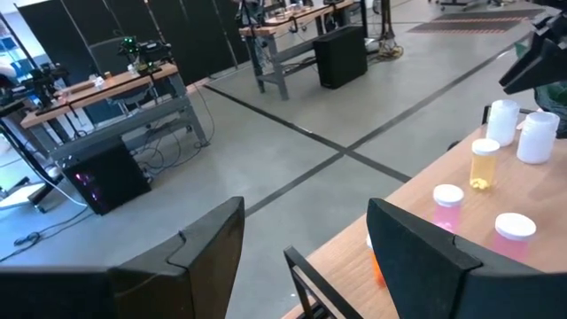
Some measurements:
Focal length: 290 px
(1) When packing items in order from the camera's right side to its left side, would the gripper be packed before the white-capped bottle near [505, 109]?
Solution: No
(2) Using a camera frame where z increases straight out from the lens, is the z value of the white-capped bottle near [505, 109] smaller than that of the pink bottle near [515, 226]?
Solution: No
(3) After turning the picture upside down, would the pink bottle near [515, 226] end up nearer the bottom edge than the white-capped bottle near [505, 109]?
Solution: No
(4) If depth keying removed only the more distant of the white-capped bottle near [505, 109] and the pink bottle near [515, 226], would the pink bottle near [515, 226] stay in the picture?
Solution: Yes
